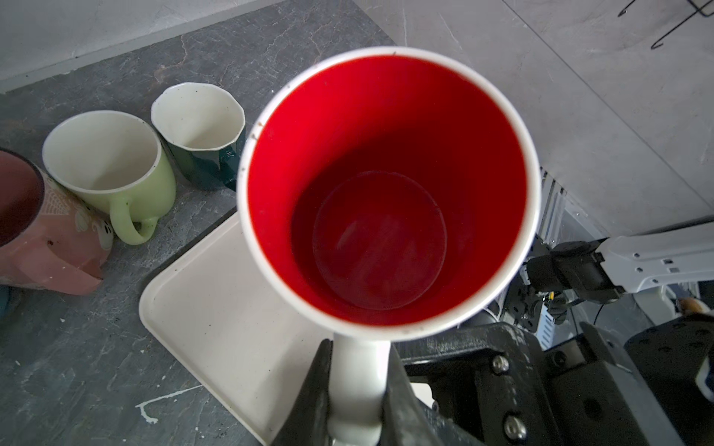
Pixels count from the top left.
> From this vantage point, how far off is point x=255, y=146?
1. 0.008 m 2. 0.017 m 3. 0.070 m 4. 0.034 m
3
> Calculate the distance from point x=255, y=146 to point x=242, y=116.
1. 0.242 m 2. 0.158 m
1
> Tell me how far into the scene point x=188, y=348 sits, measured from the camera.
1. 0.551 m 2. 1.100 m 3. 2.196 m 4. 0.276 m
4
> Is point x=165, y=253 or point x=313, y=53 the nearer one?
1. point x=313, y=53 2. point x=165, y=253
2
